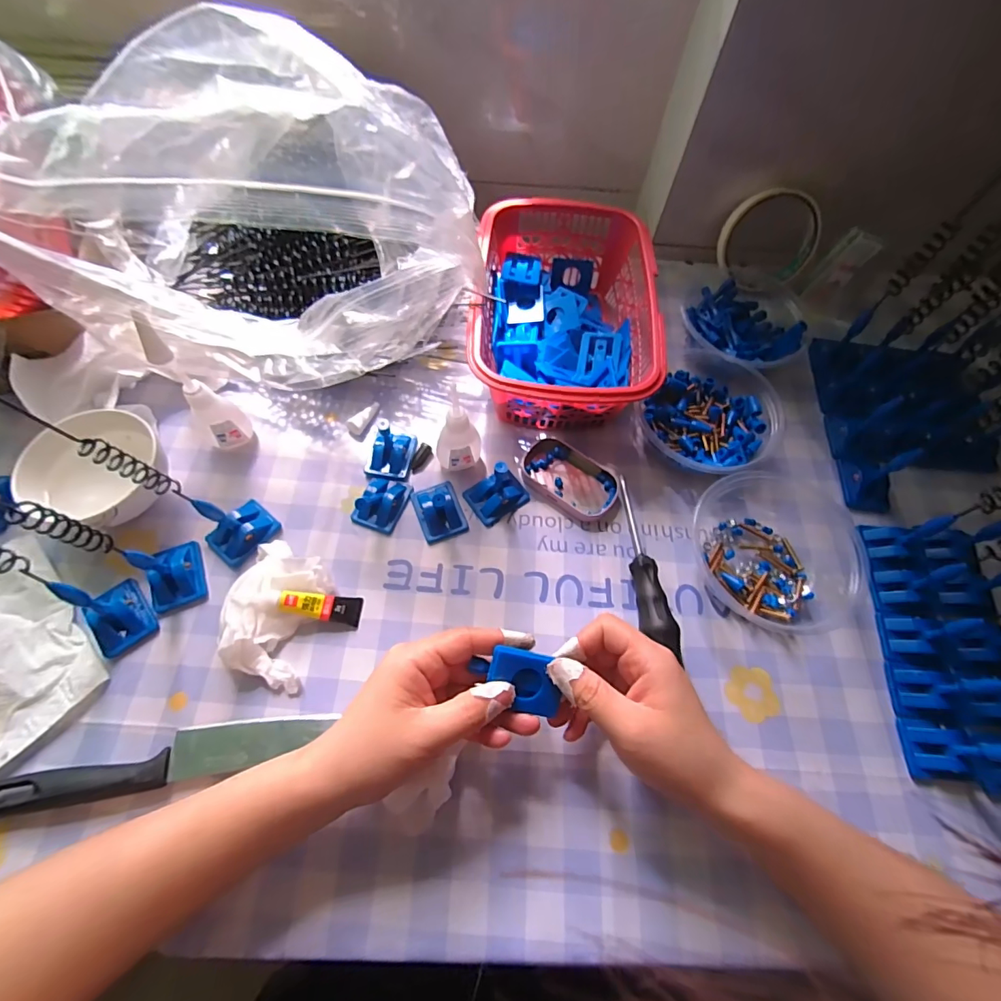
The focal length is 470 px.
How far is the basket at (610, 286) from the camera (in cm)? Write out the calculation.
Edge pixels: (557, 198), (557, 428)
True size ≈ 20.2 cm
Apparent size = 428 − 198 = 230 px
Distance from the camera = focal length × true size / apparent size = 470 × 20.2 / 230 = 41.3 cm
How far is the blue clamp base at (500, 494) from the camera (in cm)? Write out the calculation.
Edge pixels: (473, 513), (517, 478)
True size ≈ 4.2 cm
Apparent size = √((517 − 473)² + (513 − 478)²) = 56 px
Distance from the camera = focal length × true size / apparent size = 470 × 4.2 / 56 = 35.2 cm
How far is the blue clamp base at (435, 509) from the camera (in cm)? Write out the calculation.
Edge pixels: (430, 487), (449, 539)
True size ≈ 4.2 cm
Apparent size = √((449 − 430)² + (539 − 487)²) = 55 px
Distance from the camera = focal length × true size / apparent size = 470 × 4.2 / 55 = 35.9 cm
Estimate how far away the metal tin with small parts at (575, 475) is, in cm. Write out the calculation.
Edge pixels: (528, 450), (612, 509)
True size ≈ 8.3 cm
Apparent size = √((612 − 528)² + (509 − 450)²) = 103 px
Distance from the camera = focal length × true size / apparent size = 470 × 8.3 / 103 = 37.9 cm
